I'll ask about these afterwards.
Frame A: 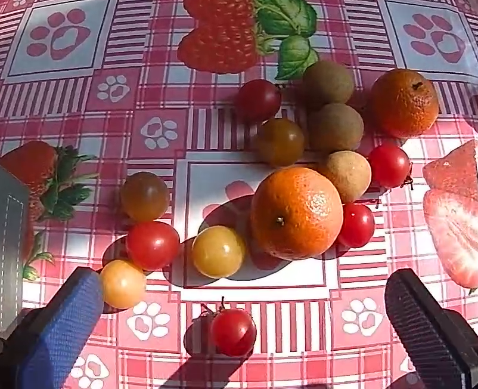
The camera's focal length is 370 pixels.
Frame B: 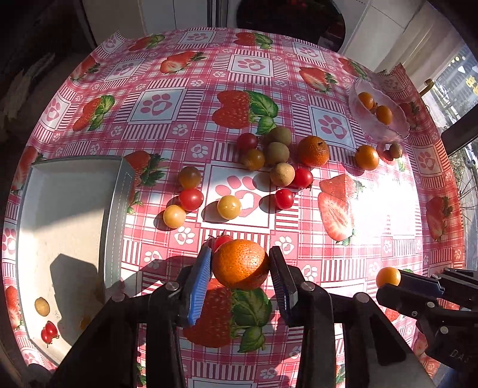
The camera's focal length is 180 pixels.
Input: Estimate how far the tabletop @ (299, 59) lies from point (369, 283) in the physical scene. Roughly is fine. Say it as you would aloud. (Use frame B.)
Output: forty-two centimetres
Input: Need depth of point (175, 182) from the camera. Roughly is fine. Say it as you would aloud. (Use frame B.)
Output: nineteen centimetres
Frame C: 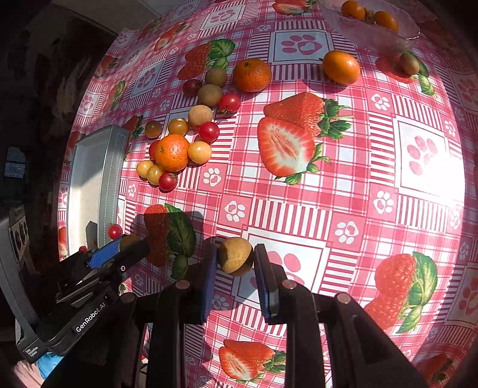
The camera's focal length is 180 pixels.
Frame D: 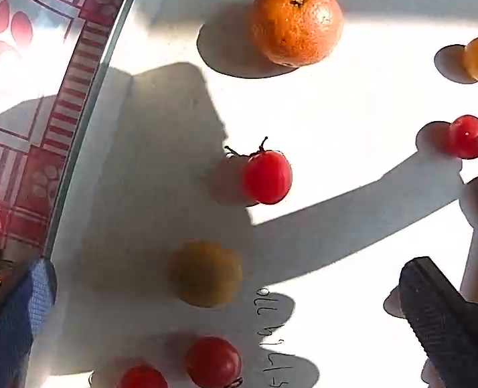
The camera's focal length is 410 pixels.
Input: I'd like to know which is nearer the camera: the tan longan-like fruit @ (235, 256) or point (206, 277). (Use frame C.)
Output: point (206, 277)
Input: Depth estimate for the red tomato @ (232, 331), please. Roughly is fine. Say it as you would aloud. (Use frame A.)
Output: fifteen centimetres
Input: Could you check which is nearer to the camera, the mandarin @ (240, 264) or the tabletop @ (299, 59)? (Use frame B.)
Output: the mandarin
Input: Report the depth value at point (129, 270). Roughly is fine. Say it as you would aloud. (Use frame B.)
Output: sixteen centimetres
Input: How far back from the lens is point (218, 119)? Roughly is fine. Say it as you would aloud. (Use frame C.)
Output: eighteen centimetres
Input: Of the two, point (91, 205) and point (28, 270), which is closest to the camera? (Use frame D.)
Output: point (28, 270)
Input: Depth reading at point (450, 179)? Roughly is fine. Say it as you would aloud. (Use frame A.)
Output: eighteen centimetres
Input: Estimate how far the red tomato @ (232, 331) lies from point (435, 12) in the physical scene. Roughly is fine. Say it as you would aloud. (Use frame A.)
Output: twenty-five centimetres
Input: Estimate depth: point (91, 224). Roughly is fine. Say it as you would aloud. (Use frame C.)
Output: twenty-nine centimetres
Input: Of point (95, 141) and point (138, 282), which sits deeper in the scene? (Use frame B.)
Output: point (95, 141)
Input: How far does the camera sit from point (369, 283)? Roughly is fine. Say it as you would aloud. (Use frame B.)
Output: seventeen centimetres
